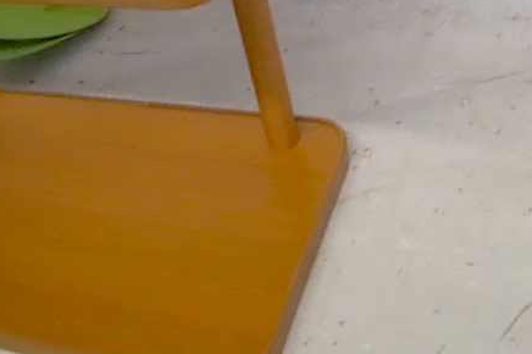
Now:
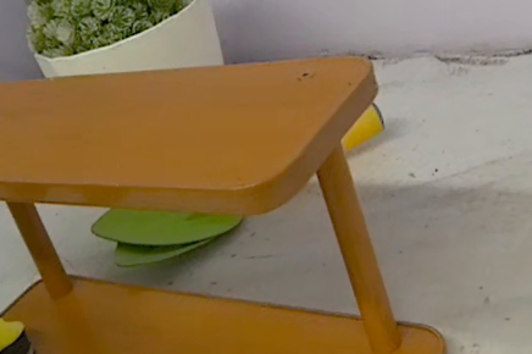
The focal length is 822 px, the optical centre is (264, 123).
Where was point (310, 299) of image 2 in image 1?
[199, 96]
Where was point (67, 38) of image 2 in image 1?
out of view
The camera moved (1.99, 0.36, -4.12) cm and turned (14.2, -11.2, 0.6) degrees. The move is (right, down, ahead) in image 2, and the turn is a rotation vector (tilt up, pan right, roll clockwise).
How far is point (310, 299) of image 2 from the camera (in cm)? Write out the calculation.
In image 1: (199, 96)
Lens distortion: small, but non-square pixels can throw off triangulation
Depth by eye: about 46.2 cm
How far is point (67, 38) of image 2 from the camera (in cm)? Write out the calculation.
In image 1: out of view, so can't triangulate
Depth by eye: about 59.1 cm
